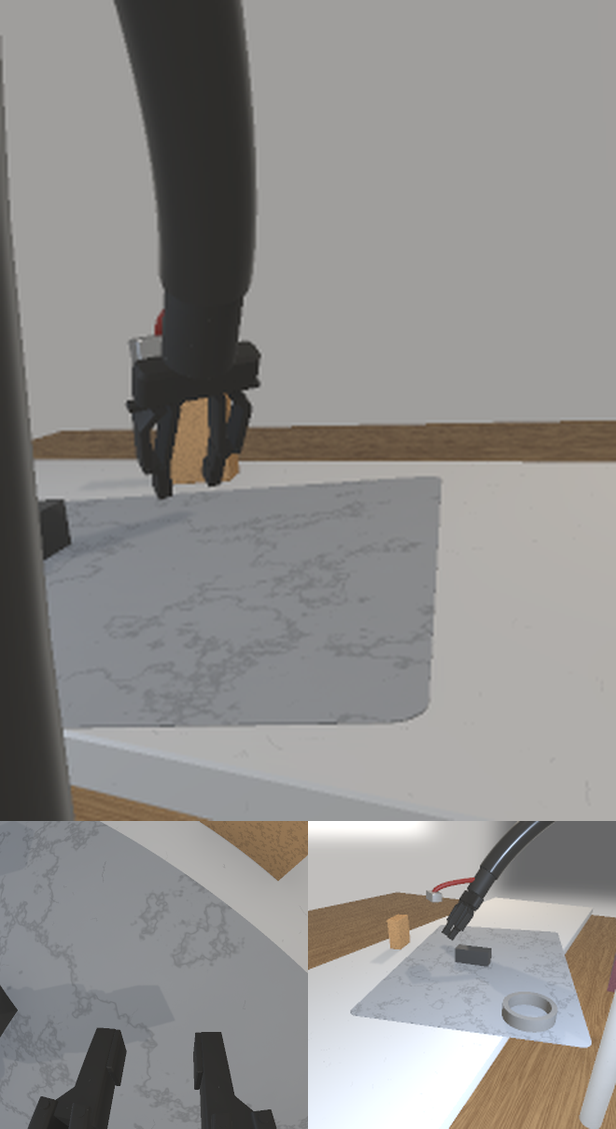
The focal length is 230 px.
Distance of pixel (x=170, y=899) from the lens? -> 13.3 cm
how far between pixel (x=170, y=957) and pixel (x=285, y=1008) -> 8.0 cm
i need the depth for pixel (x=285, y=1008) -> 12.6 cm
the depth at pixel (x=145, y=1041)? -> 13.5 cm
